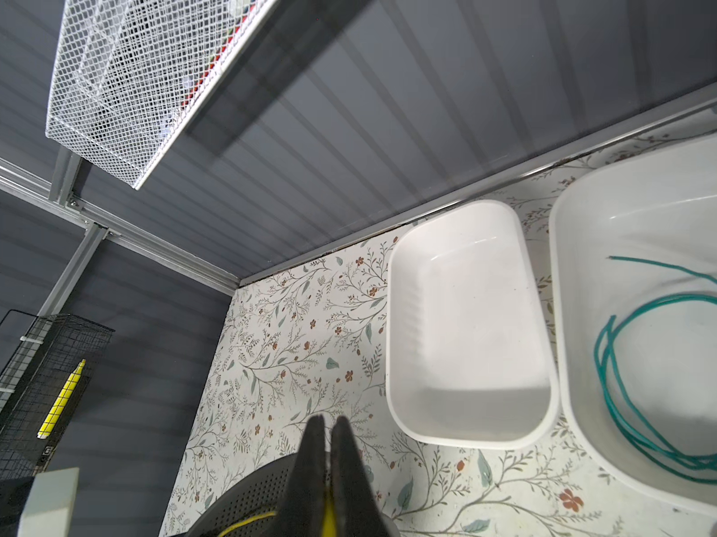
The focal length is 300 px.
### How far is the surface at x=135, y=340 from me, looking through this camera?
70.6 centimetres.

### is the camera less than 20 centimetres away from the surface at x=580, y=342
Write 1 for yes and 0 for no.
0

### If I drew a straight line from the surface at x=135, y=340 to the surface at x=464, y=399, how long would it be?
76.2 centimetres.

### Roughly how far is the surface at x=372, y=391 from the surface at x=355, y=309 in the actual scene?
13.3 centimetres.

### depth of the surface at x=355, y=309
52.4 centimetres.

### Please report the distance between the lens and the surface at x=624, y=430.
25.9 centimetres.

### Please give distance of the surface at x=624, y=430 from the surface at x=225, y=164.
58.9 centimetres.

